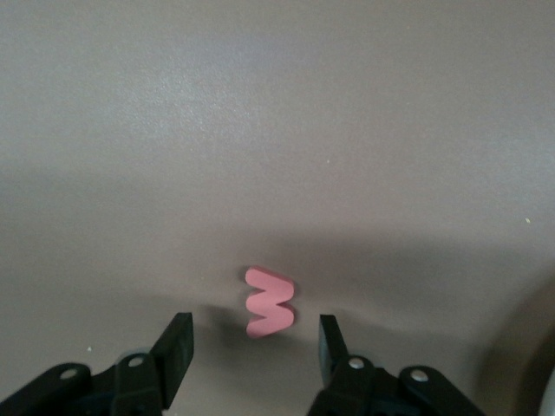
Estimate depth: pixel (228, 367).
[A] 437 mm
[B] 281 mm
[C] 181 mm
[C]
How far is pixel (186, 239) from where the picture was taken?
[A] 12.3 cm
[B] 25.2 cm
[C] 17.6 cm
[C]
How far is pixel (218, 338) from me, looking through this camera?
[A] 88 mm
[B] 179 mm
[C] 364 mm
[B]
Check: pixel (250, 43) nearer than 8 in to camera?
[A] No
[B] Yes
[B]
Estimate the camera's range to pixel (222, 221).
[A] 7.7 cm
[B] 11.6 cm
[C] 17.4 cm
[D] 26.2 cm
[C]
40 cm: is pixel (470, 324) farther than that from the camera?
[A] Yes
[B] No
[B]
